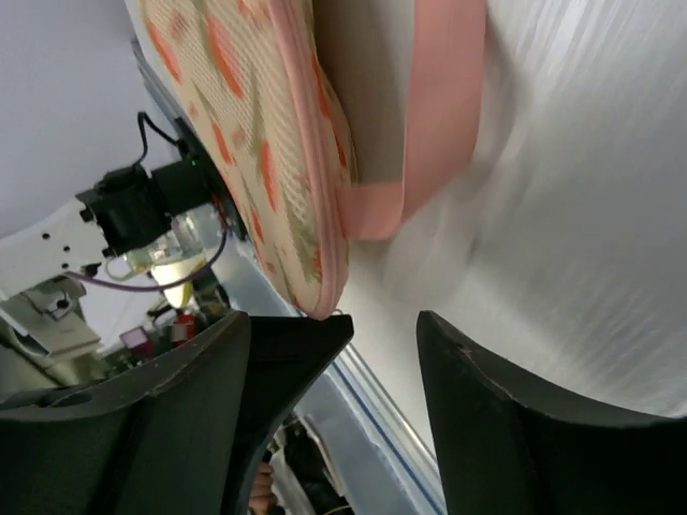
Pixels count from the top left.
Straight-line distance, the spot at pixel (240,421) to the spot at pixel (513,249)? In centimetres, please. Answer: approximately 14.9 centimeters
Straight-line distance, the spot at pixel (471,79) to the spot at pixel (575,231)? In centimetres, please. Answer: approximately 5.1 centimeters
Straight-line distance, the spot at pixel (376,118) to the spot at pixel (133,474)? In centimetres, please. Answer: approximately 15.2 centimeters
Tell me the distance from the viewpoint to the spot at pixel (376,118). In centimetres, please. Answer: approximately 17.5 centimeters
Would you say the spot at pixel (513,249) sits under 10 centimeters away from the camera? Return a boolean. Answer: false
